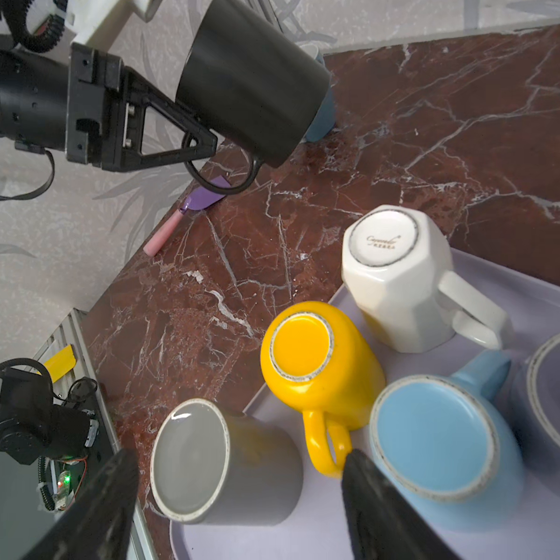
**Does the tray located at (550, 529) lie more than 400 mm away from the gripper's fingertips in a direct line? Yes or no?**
No.

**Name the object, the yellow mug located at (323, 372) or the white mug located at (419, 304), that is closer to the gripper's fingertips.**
yellow mug

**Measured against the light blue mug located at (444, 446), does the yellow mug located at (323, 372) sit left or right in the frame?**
left

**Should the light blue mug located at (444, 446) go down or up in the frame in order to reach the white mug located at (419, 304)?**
up

